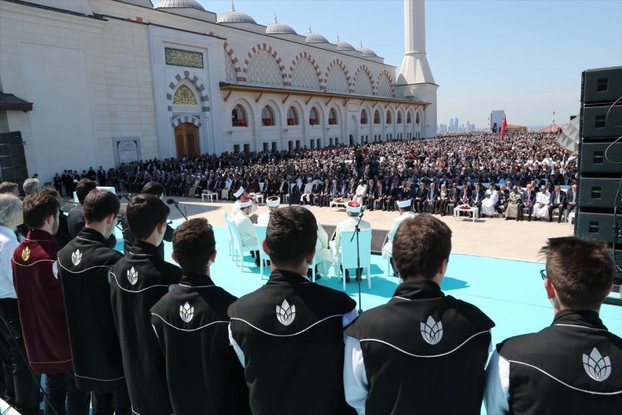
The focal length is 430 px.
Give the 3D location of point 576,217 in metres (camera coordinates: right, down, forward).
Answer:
(3.38, 0.12, 5.50)

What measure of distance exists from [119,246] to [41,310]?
7.08 m

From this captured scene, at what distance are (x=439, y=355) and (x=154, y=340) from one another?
1515 millimetres

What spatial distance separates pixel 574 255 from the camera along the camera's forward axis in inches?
65.1

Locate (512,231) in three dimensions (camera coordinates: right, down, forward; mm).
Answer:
(4708, 570, 10078)

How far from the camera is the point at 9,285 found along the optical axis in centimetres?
326

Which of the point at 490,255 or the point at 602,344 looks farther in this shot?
the point at 490,255

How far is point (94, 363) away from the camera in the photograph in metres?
2.72

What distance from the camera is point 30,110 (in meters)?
19.0

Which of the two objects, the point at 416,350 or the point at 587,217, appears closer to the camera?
the point at 416,350

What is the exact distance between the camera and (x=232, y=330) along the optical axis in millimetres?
1907

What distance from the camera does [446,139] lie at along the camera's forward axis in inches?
1873

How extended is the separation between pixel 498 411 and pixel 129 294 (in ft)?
6.27

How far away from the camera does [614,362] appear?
1.53 metres

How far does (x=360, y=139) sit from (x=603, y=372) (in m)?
45.8

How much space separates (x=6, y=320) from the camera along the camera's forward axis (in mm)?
3197

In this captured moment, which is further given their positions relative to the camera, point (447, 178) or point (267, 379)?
point (447, 178)

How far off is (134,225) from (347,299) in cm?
136

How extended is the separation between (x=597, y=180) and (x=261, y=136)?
1181 inches

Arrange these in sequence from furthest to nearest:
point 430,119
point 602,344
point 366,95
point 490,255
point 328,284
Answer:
point 430,119 > point 366,95 > point 490,255 > point 328,284 > point 602,344

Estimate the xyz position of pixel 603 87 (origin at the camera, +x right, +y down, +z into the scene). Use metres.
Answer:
(3.49, -1.43, 5.16)

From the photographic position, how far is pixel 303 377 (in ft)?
6.10

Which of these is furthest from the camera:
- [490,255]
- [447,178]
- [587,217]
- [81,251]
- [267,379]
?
[447,178]
